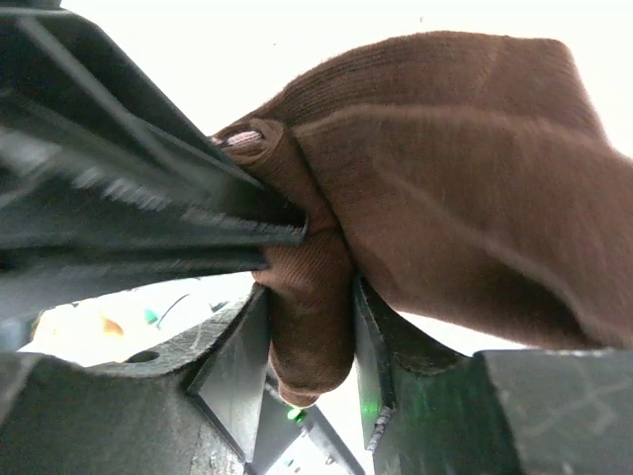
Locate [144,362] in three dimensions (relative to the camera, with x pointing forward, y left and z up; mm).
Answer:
(68, 32, -22)

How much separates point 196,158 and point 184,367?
0.057 m

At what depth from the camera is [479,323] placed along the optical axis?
4.33 inches

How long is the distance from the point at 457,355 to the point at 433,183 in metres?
0.044

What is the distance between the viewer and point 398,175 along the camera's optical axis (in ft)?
0.348

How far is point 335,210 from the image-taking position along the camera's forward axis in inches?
4.97

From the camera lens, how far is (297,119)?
0.120 m

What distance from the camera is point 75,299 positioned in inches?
3.19

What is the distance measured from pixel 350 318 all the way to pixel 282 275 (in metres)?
0.032

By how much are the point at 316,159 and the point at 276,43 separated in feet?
0.118

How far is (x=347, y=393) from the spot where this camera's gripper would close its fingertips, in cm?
14.2

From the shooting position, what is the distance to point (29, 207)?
0.190 ft

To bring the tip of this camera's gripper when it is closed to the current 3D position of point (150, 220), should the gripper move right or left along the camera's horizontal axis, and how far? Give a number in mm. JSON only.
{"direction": "left", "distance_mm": 29}

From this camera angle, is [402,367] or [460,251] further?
[460,251]

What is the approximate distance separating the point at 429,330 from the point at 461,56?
9.9 cm

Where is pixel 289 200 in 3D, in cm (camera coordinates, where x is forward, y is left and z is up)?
(12.2, 1.1, 1.1)

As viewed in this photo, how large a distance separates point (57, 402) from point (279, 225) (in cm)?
7.6

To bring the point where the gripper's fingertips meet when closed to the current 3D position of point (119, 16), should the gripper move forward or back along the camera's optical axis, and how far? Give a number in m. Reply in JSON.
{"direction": "forward", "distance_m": 0.023}

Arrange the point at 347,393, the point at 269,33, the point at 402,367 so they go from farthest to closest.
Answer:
the point at 347,393 > the point at 269,33 > the point at 402,367

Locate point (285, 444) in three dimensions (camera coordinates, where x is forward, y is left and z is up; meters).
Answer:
(0.314, 0.032, -0.171)

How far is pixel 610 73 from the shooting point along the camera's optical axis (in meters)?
0.066

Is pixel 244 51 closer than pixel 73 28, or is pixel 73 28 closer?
pixel 73 28

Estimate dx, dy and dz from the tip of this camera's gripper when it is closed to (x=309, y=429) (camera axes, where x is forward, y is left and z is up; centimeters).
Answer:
(18.9, 0.8, -15.2)

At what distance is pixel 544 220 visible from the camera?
82 millimetres

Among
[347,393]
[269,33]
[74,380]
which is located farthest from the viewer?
[347,393]

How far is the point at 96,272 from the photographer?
78mm
